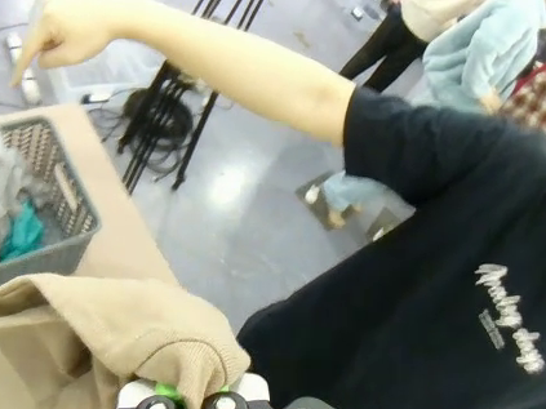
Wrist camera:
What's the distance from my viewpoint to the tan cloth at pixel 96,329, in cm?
13.0 centimeters
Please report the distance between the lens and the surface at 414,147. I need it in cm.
42.3 centimeters
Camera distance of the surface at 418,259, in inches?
17.6 inches
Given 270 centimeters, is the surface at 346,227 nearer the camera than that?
Yep
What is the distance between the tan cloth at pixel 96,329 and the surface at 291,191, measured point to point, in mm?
2014 millimeters
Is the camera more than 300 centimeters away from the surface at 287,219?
Nope
